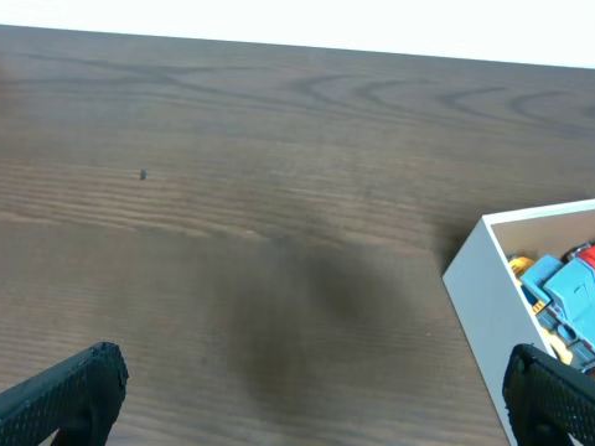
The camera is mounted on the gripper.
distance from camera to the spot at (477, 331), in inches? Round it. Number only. 13
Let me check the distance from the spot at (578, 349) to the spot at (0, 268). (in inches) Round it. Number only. 20
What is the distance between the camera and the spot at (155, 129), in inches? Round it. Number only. 19
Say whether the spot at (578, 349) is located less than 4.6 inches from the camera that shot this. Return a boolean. false
